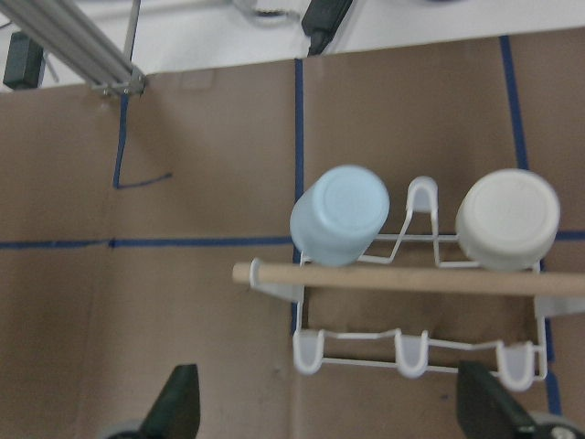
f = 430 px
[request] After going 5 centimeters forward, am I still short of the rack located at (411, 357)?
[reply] yes
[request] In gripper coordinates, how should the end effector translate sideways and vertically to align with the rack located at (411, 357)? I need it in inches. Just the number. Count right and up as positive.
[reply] (+2.4, -1.5)
